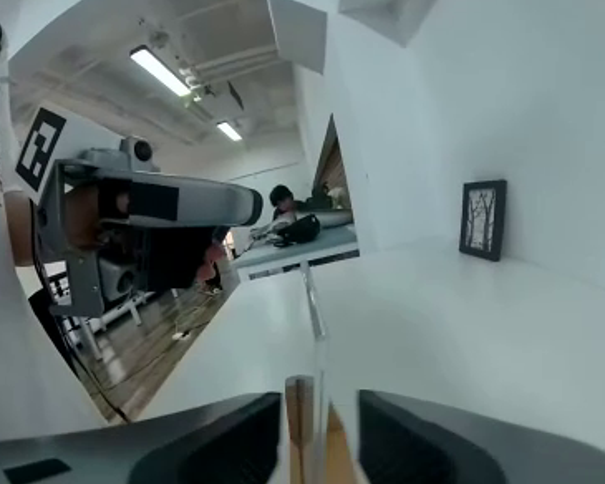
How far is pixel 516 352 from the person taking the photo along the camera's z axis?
18.2 centimetres

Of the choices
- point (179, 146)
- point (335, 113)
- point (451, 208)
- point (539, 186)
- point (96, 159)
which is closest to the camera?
point (96, 159)

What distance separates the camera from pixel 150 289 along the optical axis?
194mm

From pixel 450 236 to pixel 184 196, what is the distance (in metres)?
0.667

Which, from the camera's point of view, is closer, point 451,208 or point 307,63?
point 451,208

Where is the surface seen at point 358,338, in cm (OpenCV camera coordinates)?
(7.1, 12.2, 29.6)

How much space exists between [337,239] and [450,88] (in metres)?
0.882

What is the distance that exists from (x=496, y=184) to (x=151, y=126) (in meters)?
4.452

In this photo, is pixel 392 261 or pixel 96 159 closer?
pixel 96 159

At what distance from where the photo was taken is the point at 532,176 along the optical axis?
31.1cm

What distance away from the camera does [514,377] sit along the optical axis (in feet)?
0.513

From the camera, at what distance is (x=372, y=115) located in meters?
0.643

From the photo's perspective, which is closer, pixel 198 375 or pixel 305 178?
pixel 198 375

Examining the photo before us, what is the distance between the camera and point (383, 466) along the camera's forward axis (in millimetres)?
68

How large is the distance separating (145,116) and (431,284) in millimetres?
4097

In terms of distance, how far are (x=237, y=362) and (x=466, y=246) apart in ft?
1.650

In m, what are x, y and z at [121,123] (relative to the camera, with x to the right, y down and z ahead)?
(-2.562, -1.732, 3.058)

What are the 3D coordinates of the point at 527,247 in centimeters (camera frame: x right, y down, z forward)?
(39.0, 0.0, 34.3)

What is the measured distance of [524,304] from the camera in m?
0.249

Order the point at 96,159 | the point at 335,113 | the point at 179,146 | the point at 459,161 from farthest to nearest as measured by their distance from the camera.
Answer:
the point at 179,146
the point at 335,113
the point at 459,161
the point at 96,159

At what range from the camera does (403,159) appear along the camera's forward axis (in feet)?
2.148

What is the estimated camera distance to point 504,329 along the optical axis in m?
0.222

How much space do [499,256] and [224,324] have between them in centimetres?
54.6
